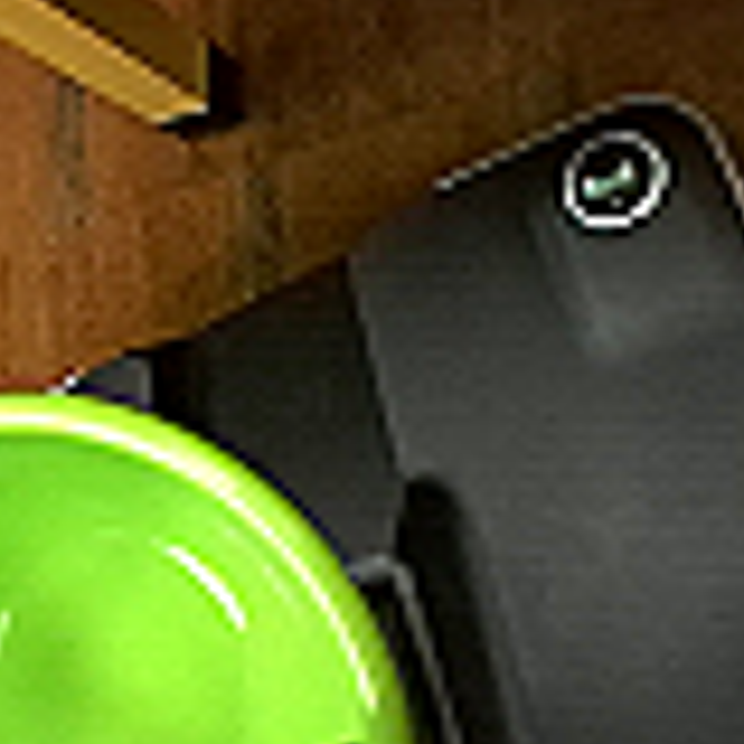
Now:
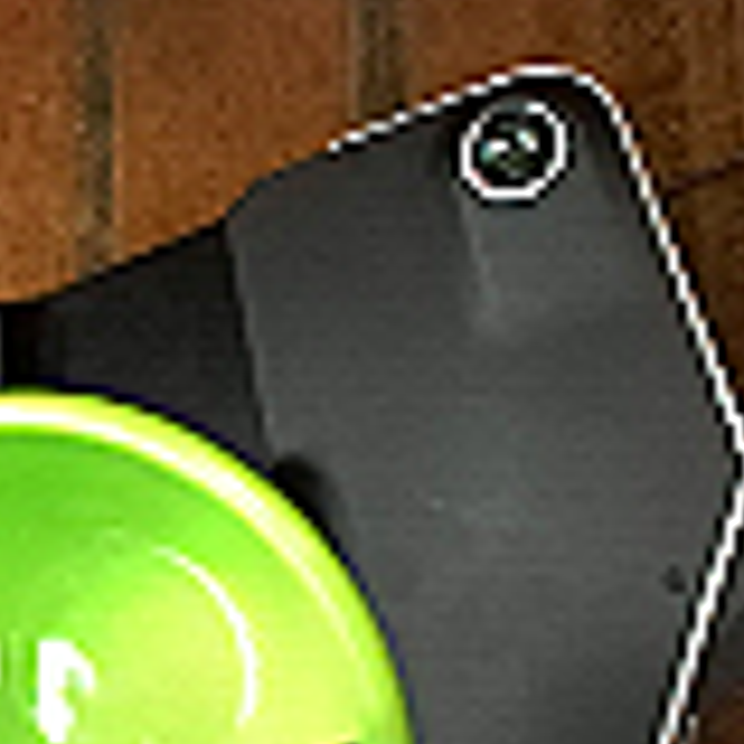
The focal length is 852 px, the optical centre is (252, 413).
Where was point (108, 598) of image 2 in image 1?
moved
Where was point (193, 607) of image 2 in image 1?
moved
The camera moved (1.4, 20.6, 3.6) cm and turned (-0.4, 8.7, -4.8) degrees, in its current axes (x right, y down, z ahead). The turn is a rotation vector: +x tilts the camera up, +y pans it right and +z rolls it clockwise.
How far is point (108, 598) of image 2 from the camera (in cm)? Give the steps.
Match in image 1: it moved, so can't triangulate
Depth ≈ 15.9 cm
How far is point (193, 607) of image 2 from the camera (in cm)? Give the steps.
Match in image 1: it moved, so can't triangulate
Depth ≈ 15.7 cm
